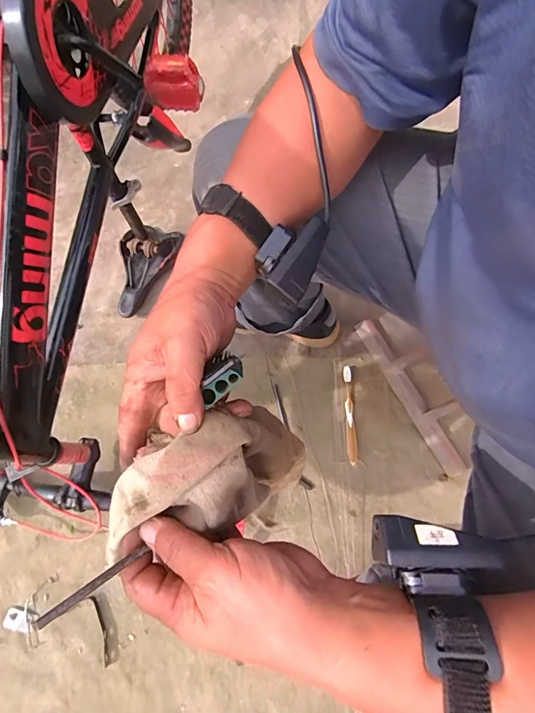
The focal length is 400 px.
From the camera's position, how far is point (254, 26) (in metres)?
1.093

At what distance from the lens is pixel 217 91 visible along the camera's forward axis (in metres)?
1.047

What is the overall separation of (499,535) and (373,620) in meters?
0.164

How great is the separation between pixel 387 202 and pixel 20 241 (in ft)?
1.340

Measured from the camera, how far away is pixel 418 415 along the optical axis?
2.526 ft

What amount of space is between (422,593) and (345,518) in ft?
1.648

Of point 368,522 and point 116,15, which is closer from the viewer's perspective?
point 116,15

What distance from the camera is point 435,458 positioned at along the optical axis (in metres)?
0.770

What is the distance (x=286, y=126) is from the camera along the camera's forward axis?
1.010 ft

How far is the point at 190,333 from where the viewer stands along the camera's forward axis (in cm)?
26.6

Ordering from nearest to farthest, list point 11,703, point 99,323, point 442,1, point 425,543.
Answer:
point 442,1 → point 425,543 → point 11,703 → point 99,323

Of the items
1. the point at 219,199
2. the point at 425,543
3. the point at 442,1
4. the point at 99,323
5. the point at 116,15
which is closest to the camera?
the point at 442,1

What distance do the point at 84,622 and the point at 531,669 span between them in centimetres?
68.3

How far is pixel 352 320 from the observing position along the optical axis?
84.7 cm

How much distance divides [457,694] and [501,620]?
0.044 metres

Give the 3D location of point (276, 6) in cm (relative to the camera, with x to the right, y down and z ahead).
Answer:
(2.1, -98.2, 109.7)

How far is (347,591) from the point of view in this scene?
0.825 feet

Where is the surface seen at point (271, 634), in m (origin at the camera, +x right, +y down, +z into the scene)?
(0.001, 0.148, 0.222)

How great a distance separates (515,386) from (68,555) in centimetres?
74.6

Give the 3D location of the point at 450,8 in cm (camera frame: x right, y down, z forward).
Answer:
(9.8, -18.8, 21.7)

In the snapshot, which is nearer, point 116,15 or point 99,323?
point 116,15

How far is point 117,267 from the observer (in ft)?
2.868

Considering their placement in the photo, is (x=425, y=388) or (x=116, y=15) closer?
(x=116, y=15)
